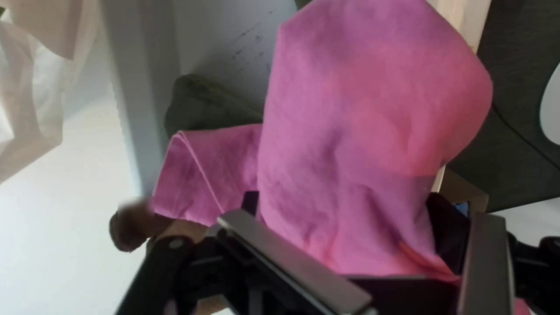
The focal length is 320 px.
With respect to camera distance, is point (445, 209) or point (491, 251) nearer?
point (491, 251)

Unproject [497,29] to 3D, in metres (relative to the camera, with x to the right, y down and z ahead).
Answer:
(0.835, -0.501, 1.240)

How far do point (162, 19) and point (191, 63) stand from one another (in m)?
0.032

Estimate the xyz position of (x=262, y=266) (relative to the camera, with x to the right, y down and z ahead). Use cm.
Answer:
(-0.5, 3.0, 8.9)

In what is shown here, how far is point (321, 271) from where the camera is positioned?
0.086 m

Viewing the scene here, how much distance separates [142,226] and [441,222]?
0.191 meters

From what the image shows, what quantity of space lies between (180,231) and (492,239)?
0.190 m

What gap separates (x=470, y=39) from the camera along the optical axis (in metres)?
0.258

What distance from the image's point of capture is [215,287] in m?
0.111

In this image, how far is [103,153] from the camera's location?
9.41 inches

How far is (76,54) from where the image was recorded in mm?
193

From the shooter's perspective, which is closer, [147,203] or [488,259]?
[488,259]

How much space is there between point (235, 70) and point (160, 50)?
0.051 meters

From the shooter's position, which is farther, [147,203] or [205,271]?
[147,203]

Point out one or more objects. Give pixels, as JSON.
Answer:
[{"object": "pink cloth", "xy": [359, 114]}]

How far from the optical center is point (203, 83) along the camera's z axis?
0.728 feet

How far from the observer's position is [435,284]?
0.304 ft

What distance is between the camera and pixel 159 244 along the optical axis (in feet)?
0.333
